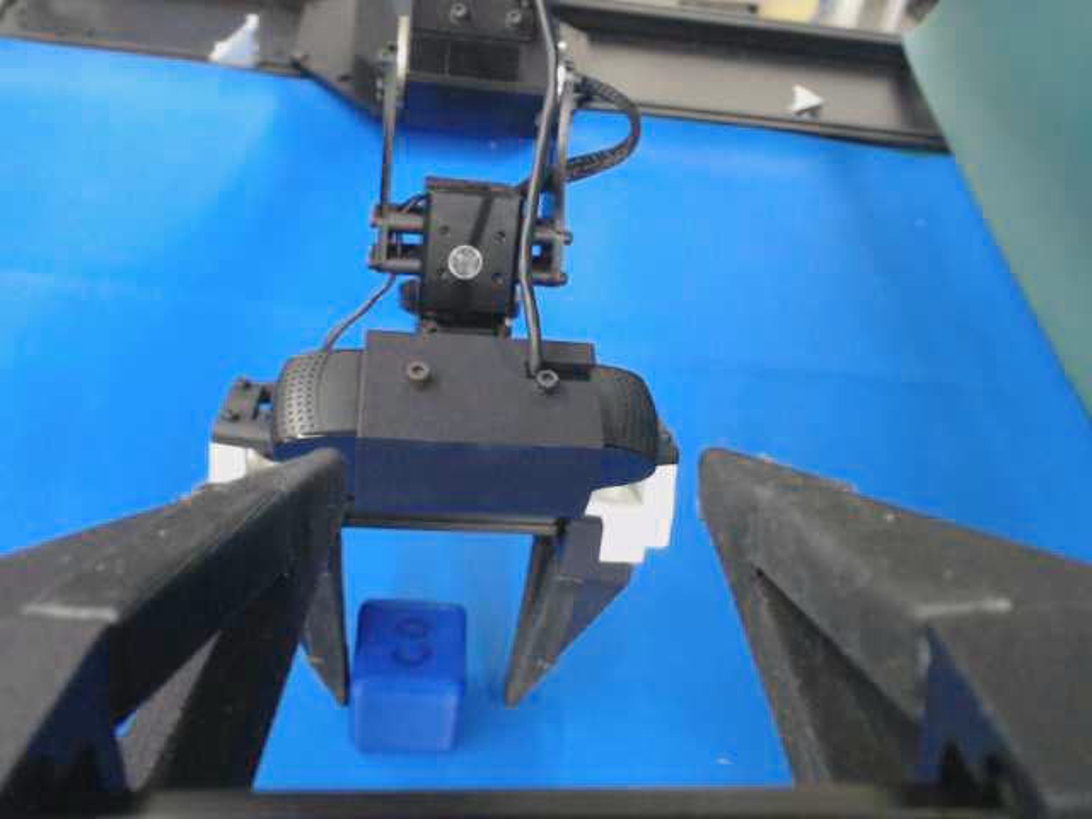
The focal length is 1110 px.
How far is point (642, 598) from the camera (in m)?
0.464
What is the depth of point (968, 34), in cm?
79.3
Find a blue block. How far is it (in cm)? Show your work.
Location: (412, 644)
Opposite edges: (408, 601), (408, 749)
Span in pixels = 749 - 601 = 148 px
True span ≈ 5.1 cm
Depth = focal length * true span / span in pixels = 1110 * 5.1 / 148 = 38.2 cm
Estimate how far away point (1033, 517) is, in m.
0.536
